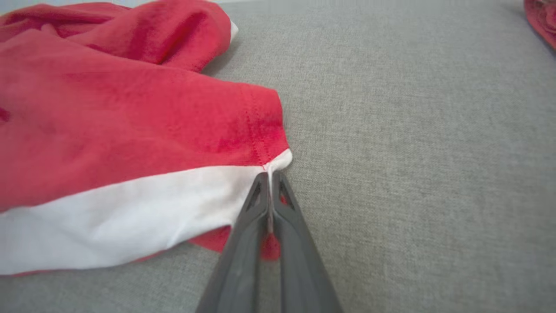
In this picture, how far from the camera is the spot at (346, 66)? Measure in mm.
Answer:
about 152 mm
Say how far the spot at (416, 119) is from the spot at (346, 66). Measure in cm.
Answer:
about 6.4 cm
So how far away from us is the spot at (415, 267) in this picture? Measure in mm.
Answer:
about 83 mm
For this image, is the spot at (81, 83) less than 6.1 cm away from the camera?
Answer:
no
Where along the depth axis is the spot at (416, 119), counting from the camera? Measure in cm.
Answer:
about 11.8 cm
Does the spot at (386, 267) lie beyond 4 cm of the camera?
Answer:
yes
